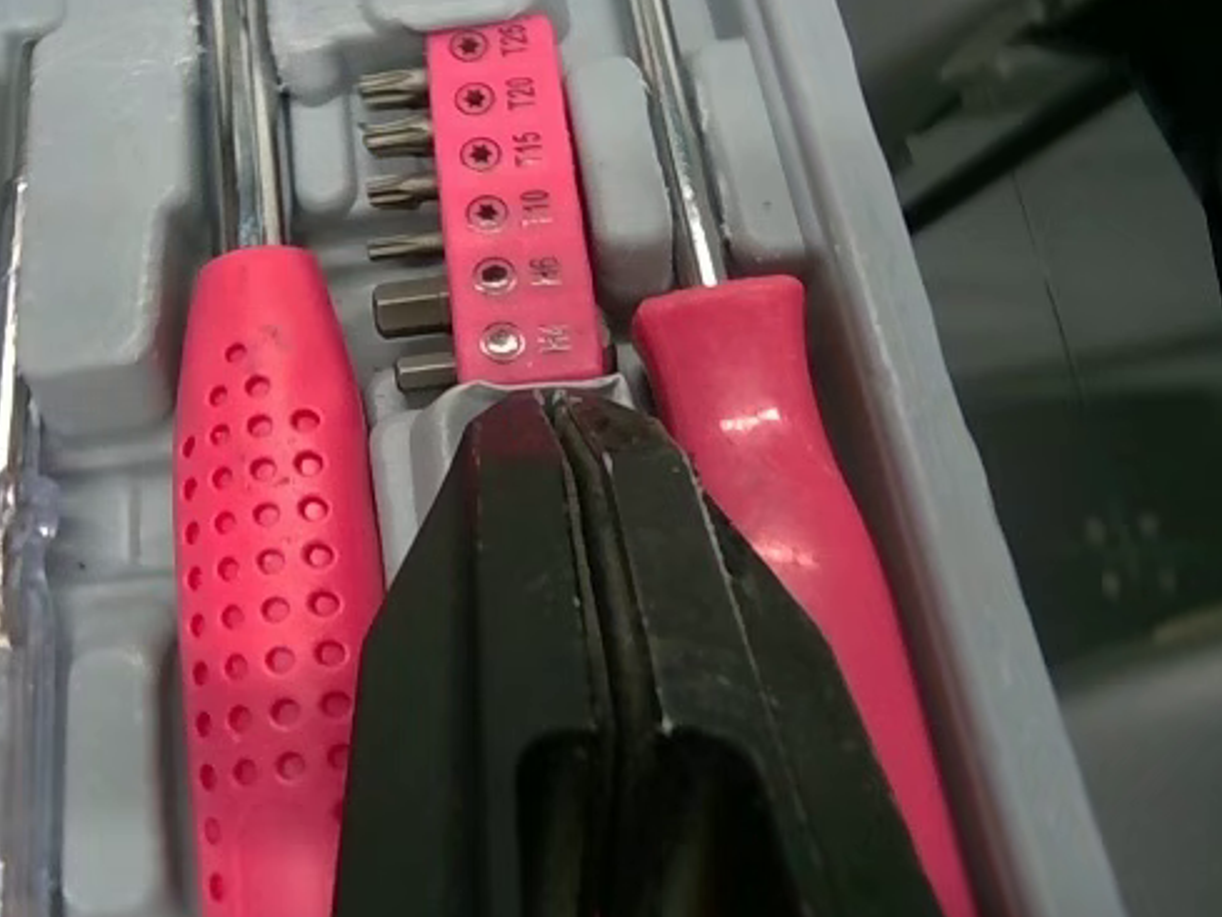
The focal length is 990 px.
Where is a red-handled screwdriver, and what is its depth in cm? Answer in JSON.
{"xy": [725, 338], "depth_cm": 10.0}
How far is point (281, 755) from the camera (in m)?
0.089
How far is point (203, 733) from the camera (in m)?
0.092
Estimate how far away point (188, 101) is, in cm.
11.7
